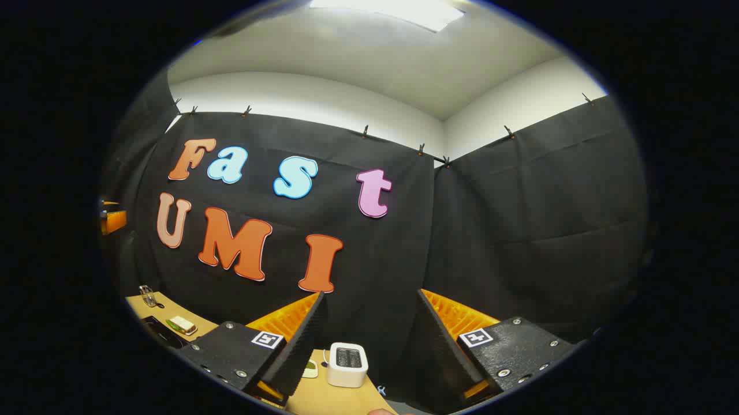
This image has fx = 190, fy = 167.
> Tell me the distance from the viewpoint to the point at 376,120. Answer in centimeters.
From the lens, the point at 376,120 is about 220.0 centimeters away.
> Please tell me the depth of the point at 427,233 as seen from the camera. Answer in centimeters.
Measured from the camera, the point at 427,233 is 107.1 centimeters away.
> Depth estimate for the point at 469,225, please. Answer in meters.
From where the picture was taken, the point at 469,225 is about 0.919 meters away.
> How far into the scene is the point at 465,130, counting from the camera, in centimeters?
The distance between the lens and the point at 465,130 is 199.1 centimeters.
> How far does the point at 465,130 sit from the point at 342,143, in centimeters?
The straight-line distance between the point at 342,143 and the point at 465,130 is 183.1 centimeters.
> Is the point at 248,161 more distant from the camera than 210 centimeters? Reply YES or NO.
NO
